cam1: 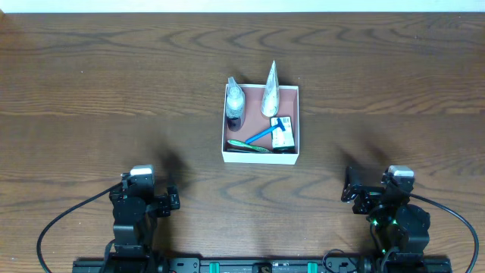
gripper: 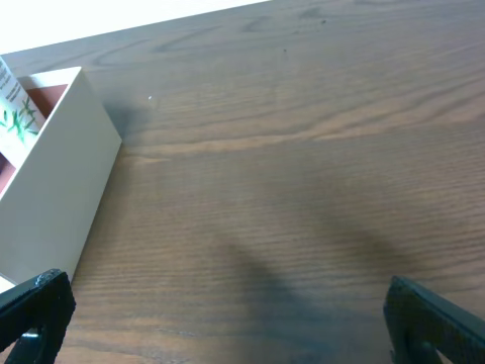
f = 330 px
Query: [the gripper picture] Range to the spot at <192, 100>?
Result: approx. 38.8 cm
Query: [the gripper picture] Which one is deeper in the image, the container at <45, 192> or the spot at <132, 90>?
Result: the spot at <132, 90>
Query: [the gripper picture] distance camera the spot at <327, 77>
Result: approx. 37.7 cm
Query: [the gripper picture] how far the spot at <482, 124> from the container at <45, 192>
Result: approx. 36.1 cm
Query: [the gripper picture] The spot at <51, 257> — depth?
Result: approx. 22.8 cm
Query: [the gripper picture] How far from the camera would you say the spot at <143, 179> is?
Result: approx. 31.3 cm
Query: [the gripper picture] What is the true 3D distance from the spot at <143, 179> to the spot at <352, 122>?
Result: approx. 20.9 cm
